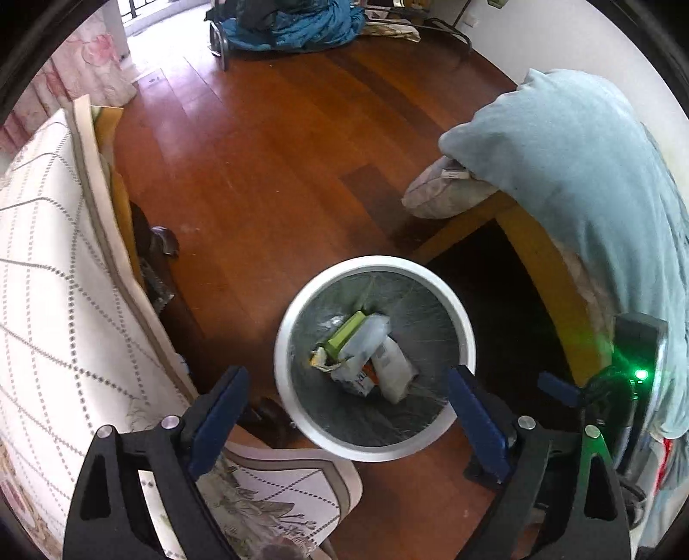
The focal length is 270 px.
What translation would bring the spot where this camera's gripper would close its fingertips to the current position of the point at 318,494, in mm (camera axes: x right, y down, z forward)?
(-27, 160, 70)

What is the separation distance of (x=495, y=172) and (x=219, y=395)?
0.925 feet

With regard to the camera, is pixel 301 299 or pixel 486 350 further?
pixel 486 350

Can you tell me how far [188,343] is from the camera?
0.442 m

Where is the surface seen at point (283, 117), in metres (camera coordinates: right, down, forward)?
(-0.187, -0.524, 0.650)

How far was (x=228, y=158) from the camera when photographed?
23.24 inches

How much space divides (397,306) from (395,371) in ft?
0.366

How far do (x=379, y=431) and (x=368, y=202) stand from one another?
52.5 cm

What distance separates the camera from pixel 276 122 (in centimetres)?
64.1

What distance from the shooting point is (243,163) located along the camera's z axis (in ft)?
1.956

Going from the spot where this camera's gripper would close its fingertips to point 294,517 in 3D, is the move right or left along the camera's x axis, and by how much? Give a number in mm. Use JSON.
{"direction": "left", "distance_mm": 44}

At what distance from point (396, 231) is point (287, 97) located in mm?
577

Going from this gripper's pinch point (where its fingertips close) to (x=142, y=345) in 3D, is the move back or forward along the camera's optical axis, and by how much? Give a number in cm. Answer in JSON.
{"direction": "forward", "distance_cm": 3.5}

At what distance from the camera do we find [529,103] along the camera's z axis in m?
0.153

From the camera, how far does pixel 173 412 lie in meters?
0.155

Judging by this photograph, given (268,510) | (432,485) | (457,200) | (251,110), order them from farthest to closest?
(251,110) → (432,485) → (457,200) → (268,510)

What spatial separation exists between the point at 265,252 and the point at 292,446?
1.419 feet

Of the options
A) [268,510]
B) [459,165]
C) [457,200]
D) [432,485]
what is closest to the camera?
[268,510]

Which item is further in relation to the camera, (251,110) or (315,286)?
(251,110)

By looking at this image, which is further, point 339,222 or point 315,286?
point 339,222

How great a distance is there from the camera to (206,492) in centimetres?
11.7

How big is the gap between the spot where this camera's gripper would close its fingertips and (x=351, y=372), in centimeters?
30.6

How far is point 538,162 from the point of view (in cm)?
16.5

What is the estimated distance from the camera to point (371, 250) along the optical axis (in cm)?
61.5

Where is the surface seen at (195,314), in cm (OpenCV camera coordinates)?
(-32.8, 4.6, 50.7)

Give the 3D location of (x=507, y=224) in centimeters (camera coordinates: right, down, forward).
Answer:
(23.5, -10.0, 32.4)

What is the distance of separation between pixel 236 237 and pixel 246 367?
0.290m
